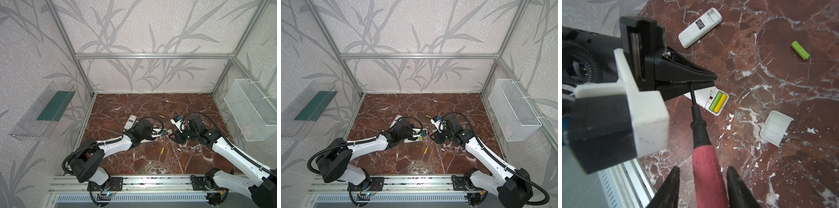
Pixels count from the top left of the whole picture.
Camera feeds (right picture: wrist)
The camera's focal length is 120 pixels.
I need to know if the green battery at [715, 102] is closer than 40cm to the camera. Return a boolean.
true
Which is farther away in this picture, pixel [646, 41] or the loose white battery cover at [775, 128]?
loose white battery cover at [775, 128]
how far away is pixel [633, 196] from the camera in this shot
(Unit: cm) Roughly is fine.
29
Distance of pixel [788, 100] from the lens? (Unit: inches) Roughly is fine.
9
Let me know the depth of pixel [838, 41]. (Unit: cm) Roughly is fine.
22
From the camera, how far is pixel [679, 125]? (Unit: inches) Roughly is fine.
12
